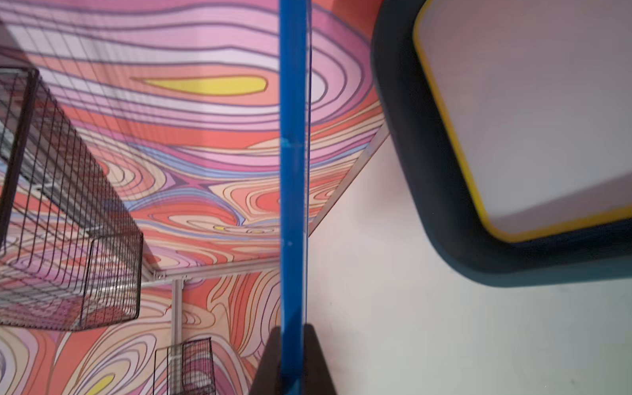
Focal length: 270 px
**Question:** How far apart are the surface at (16, 49) and the surface at (521, 331) in real space, point to point? Measure in centimeters. Answer in JSON.
**Answer:** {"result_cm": 51.1}

**Question:** Tell me the distance from the viewpoint to the surface at (476, 229). Measure in centimeters. Answer in JSON.
**Answer:** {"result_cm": 22.1}

**Question:** Given the surface at (438, 310) and the surface at (182, 243), return the one farther from the camera. Answer in JSON.
**Answer:** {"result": "surface at (182, 243)"}

**Question:** Which lies at a shorter distance from the camera: the surface at (188, 393) or the surface at (521, 331)? Answer in JSON.
**Answer:** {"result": "surface at (521, 331)"}

